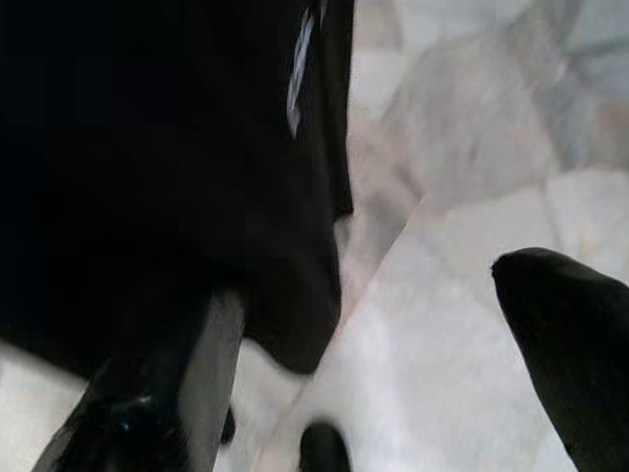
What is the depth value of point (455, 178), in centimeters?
About 71.5 centimeters.

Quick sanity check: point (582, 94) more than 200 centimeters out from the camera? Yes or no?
No.

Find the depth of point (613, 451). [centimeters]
About 6.4 centimeters.

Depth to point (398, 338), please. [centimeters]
About 65.4 centimeters.

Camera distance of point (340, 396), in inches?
About 25.1 inches.

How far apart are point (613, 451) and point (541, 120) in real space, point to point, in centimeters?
About 83.0 centimeters.

